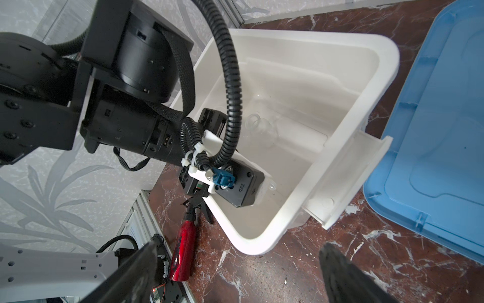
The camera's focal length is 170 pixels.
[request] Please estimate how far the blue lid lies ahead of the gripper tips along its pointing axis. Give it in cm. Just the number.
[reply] 11.9
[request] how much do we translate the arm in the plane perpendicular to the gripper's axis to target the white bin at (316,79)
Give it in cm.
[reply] right 12.2, then up 6.5
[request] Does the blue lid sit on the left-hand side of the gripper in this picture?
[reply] No.
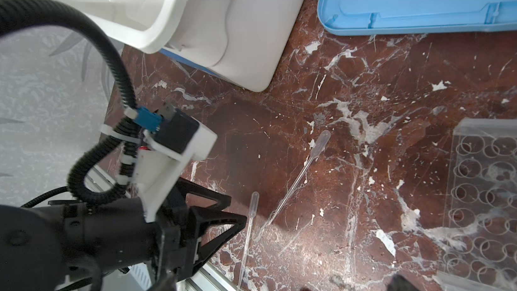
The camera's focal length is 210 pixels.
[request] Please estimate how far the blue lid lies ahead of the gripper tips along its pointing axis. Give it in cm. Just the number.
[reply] 24.2
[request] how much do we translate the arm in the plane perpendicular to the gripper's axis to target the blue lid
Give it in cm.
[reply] right 10.9, then up 13.3
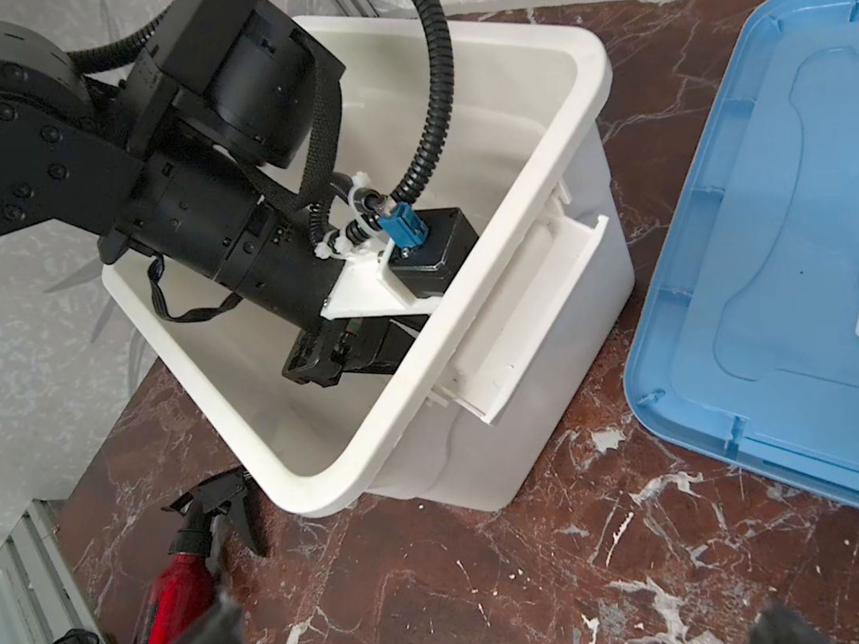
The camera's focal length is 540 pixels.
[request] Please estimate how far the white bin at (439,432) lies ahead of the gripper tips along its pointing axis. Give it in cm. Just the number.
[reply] 14.1
